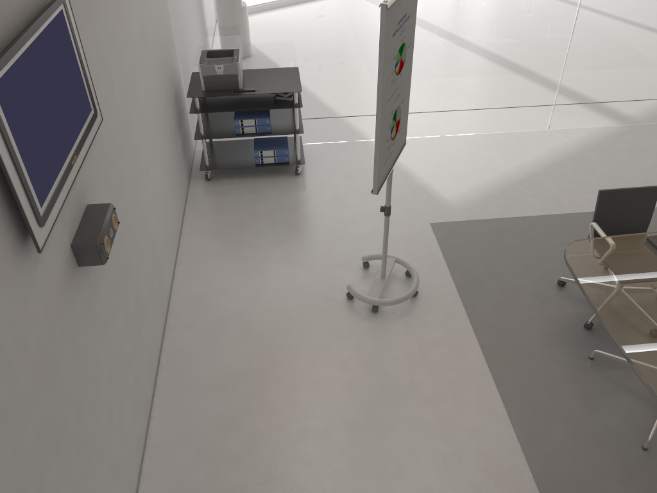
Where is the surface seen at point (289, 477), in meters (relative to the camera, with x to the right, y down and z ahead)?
(-0.21, 1.24, 3.05)

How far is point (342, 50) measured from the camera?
536cm

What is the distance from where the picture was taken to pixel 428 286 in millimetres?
4207

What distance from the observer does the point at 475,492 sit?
2.97 metres

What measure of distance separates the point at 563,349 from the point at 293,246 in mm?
2127

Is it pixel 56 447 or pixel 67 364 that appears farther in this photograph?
pixel 67 364

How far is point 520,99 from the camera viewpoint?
5.86 metres

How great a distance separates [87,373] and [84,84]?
125 cm

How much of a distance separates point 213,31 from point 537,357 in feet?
12.7

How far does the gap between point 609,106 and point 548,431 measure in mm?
4128

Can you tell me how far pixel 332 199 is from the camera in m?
5.12

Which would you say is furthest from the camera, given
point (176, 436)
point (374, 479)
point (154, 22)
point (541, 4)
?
point (541, 4)

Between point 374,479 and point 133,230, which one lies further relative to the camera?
point 133,230

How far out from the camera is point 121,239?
3062 millimetres

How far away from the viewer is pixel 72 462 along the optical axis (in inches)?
86.4

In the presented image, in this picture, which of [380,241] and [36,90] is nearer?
[36,90]

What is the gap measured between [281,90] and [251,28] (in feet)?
2.40

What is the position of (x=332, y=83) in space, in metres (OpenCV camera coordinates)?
(0.03, -1.59, 5.55)

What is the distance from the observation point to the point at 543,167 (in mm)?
5512

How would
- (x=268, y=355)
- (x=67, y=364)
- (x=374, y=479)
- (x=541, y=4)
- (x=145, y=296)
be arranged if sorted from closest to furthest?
1. (x=67, y=364)
2. (x=374, y=479)
3. (x=145, y=296)
4. (x=268, y=355)
5. (x=541, y=4)

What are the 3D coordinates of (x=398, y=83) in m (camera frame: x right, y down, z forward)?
(0.40, -0.93, 3.23)

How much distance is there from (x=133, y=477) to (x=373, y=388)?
1441mm

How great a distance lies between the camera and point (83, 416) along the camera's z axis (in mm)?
2344
